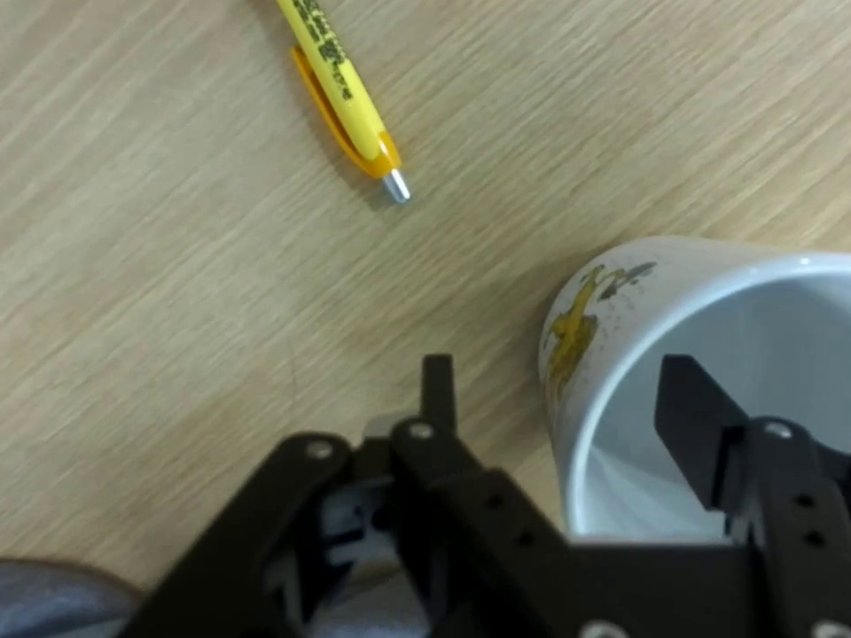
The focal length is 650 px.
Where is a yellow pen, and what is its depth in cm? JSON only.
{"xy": [343, 98], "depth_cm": 18.3}
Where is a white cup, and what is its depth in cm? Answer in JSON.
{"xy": [813, 346], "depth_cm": 18.7}
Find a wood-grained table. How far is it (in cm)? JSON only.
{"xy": [131, 267], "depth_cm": 20.3}
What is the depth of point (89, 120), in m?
0.191
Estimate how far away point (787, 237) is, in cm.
20.9
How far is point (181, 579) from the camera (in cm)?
8.6
